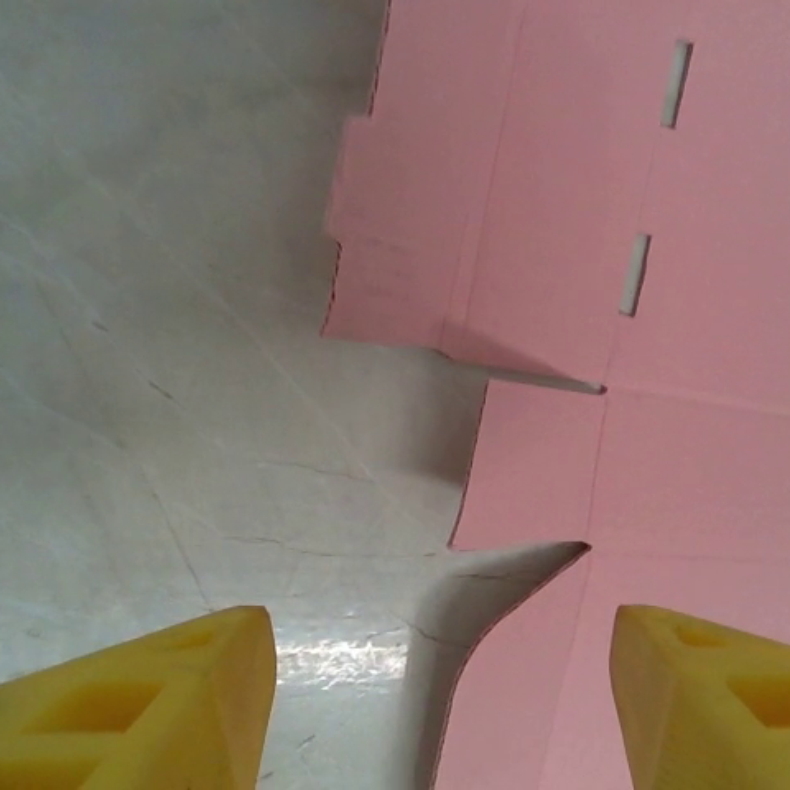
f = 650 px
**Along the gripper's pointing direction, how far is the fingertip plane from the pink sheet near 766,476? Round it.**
about 9 centimeters

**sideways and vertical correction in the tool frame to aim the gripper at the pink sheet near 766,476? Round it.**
9 centimeters to the right, then 3 centimeters down

